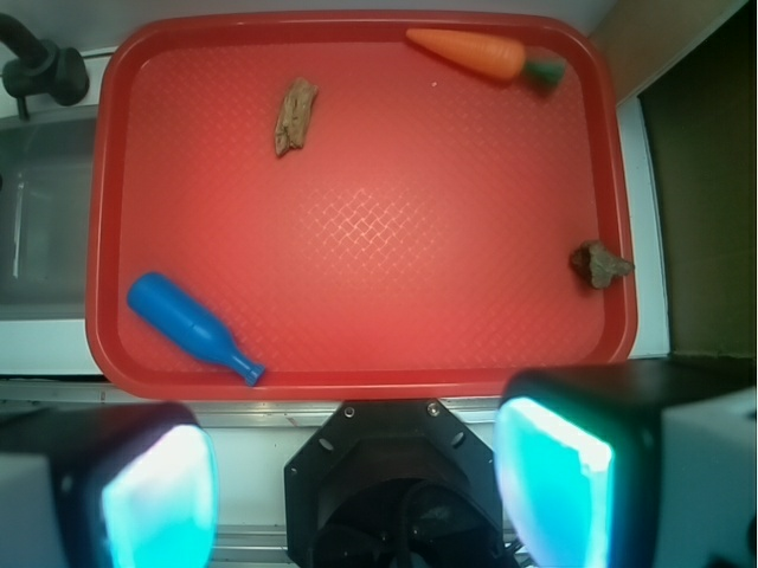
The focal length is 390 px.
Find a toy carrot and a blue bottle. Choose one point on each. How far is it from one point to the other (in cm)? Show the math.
Toy carrot: at (480, 52), depth ≈ 30.1 cm
Blue bottle: at (188, 324), depth ≈ 27.2 cm
Difference across the image ≈ 30.4 cm
Depth difference = 30.1 − 27.2 = 2.9 cm
Straight-line distance = √(difference across the image² + depth difference²) = √(30.4² + 2.9²) = 30.5 cm
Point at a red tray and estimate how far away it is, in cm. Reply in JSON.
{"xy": [355, 378], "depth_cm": 28.3}
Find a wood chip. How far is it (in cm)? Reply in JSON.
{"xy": [294, 116], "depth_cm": 29.4}
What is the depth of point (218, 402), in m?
0.287
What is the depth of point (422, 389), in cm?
27.8
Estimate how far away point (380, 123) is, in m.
0.306
